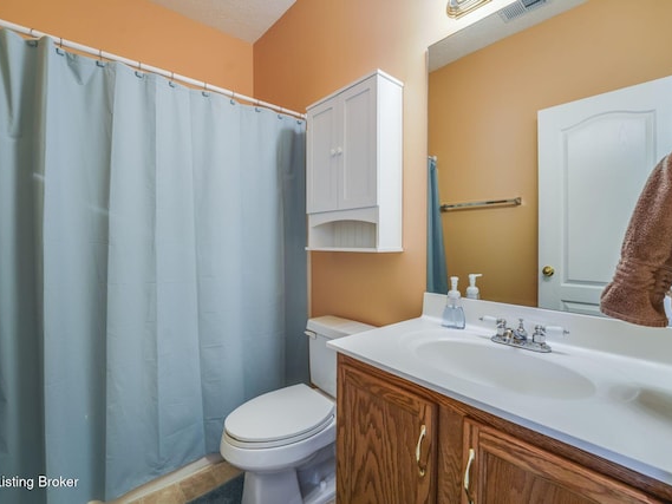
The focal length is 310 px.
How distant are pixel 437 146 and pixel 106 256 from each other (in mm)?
1436

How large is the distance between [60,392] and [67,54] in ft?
4.20

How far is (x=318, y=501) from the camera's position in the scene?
1352 millimetres

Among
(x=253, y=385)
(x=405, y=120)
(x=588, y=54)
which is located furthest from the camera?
(x=253, y=385)

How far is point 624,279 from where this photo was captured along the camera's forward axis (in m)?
0.64

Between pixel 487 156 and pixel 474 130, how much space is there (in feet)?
0.39

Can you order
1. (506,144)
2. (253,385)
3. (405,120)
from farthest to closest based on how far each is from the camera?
(253,385)
(405,120)
(506,144)

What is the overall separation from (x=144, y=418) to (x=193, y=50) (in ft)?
7.07

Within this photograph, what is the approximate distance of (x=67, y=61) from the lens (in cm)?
117

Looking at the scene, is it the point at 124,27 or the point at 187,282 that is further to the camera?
the point at 124,27

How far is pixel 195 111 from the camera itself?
4.75 ft

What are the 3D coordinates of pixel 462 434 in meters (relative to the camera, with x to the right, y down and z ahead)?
(0.28, 0.41, 0.71)

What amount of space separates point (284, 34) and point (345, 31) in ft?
2.01

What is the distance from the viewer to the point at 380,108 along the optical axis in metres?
1.26

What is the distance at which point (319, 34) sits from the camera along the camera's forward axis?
1.75 metres

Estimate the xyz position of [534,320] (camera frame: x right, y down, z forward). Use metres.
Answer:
(0.65, 0.23, 1.06)

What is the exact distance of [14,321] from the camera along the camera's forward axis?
1.10 m

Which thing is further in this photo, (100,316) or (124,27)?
(124,27)

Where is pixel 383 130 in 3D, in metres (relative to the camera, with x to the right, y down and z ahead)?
(0.19, -0.49, 1.28)

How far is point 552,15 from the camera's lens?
40.8 inches

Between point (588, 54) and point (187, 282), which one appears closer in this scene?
point (588, 54)

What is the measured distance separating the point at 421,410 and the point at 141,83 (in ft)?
5.23

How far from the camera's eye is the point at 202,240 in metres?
1.47
